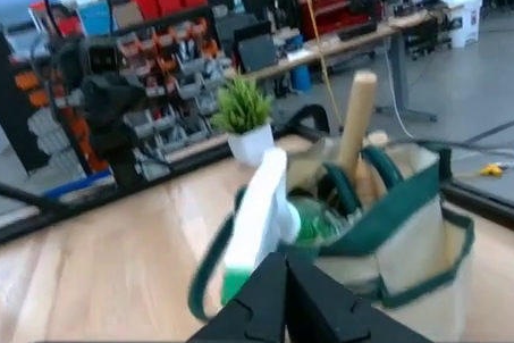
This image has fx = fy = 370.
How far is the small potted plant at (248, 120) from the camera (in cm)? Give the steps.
Physical span ≈ 9.0 cm
Edges: (228, 133), (270, 106)
Span in pixels = √((270 - 228)² + (133 - 106)²) = 50 px
Distance = focal length · physical span / span in pixels = 370 · 9.0 / 50 = 66.6 cm
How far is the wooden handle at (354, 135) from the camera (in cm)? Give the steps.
Physical span ≈ 7.6 cm
Edges: (347, 173), (367, 72)
Span in pixels = √((367 - 347)² + (173 - 72)²) = 103 px
Distance = focal length · physical span / span in pixels = 370 · 7.6 / 103 = 27.3 cm
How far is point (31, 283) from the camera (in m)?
0.55
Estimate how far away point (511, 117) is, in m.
2.53
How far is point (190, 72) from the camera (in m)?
2.22
